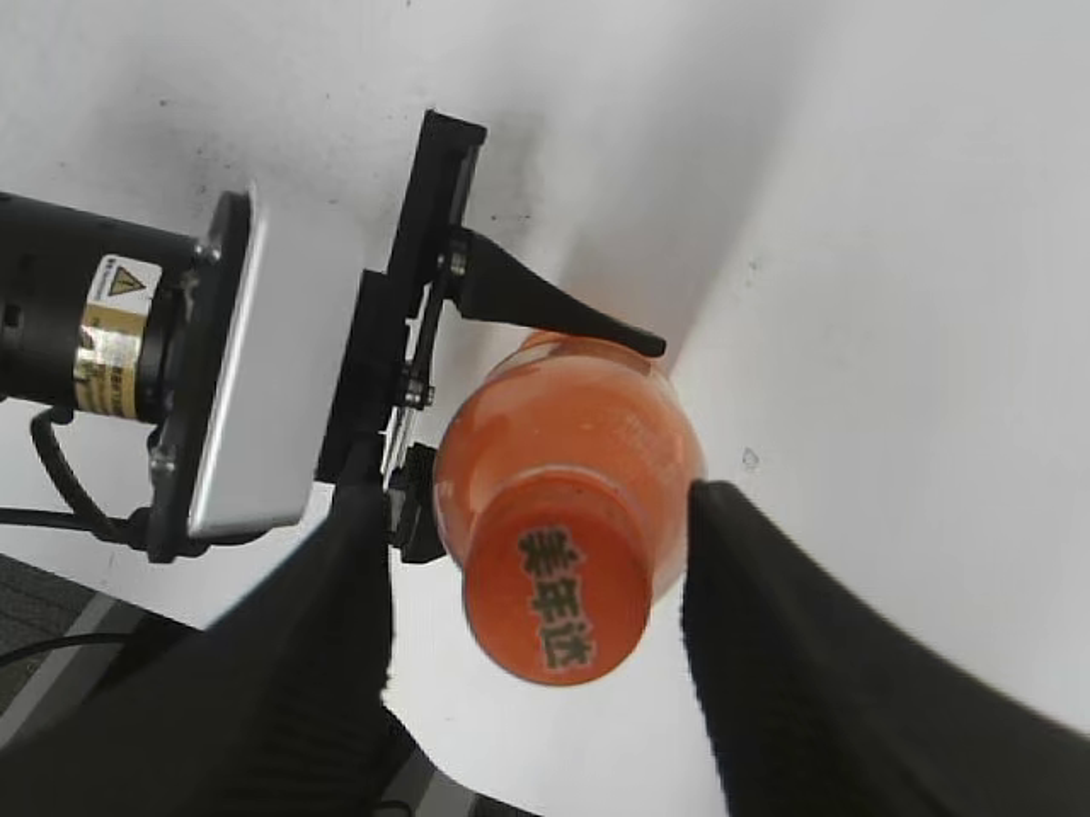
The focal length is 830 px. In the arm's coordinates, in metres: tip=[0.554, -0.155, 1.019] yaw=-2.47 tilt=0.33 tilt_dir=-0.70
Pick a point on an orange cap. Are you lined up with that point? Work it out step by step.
Orange cap: at (557, 571)
Spot straight below the gripper: (540, 553)
Offset right in the image ≈ 0.003 m
Offset up in the image ≈ 0.000 m
Image right, in the arm's axes = (cos(yaw), sin(yaw)) = (cos(-2.47), sin(-2.47)) = (-0.783, -0.622)
Image up, in the arm's axes = (-sin(yaw), cos(yaw)) = (0.622, -0.783)
Move = offset right × image right + offset up × image up = 0.003 × (-0.783, -0.622) + 0.000 × (0.622, -0.783) = (-0.002, -0.002) m
New position = tip + move = (0.554, -0.155) + (-0.002, -0.002) = (0.552, -0.157) m
Distance to move = √((-0.002)² + (-0.002)²) = 0.003 m
Lined up (within 0.02 m)? 0.003 < 0.02, so yes
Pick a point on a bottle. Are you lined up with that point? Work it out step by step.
Bottle: at (562, 484)
Spot straight below the gripper: (540, 553)
Offset right in the image ≈ 0.003 m
Offset up in the image ≈ 0.010 m
Image right, in the arm's axes = (cos(yaw), sin(yaw)) = (cos(-2.47), sin(-2.47)) = (-0.783, -0.622)
Image up, in the arm's axes = (-sin(yaw), cos(yaw)) = (0.622, -0.783)
Move = offset right × image right + offset up × image up = 0.003 × (-0.783, -0.622) + 0.010 × (0.622, -0.783) = (0.004, -0.010) m
New position = tip + move = (0.554, -0.155) + (0.004, -0.010) = (0.558, -0.165) m
Distance to move = √(0.004² + (-0.010)²) = 0.011 m
Lined up (within 0.02 m)? 0.011 < 0.02, so yes
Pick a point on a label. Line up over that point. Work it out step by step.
Label: at (126, 281)
Spot straight below the gripper: (540, 553)
Offset right in the image ≈ -0.109 m
Offset up in the image ≈ 0.041 m
Image right, in the arm's axes = (cos(yaw), sin(yaw)) = (cos(-2.47), sin(-2.47)) = (-0.783, -0.622)
Image up, in the arm's axes = (-sin(yaw), cos(yaw)) = (0.622, -0.783)
Move = offset right × image right + offset up × image up = -0.109 × (-0.783, -0.622) + 0.041 × (0.622, -0.783) = (0.111, 0.036) m
New position = tip + move = (0.554, -0.155) + (0.111, 0.036) = (0.665, -0.119) m
Distance to move = √(0.111² + 0.036²) = 0.117 m
Already lined up (within 0.02 m)? 0.117 ≥ 0.02, so no
